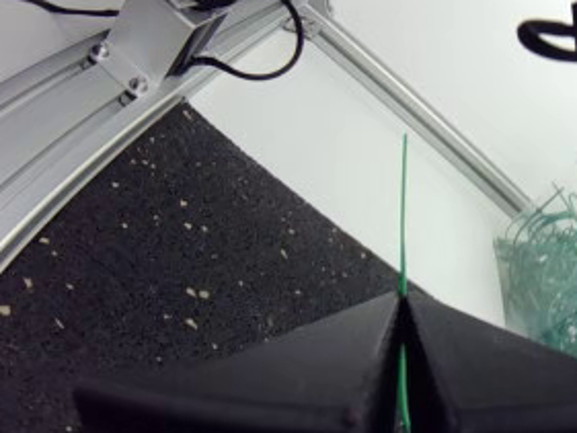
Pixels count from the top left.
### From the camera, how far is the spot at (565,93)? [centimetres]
About 62.7 centimetres from the camera.

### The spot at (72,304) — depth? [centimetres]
Close to 22.1 centimetres.

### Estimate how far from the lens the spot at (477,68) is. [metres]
Around 0.651 metres.

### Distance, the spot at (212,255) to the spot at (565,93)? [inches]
24.5 inches

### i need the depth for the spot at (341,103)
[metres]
About 0.587 metres from the camera.

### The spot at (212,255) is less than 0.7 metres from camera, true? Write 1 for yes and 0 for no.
1

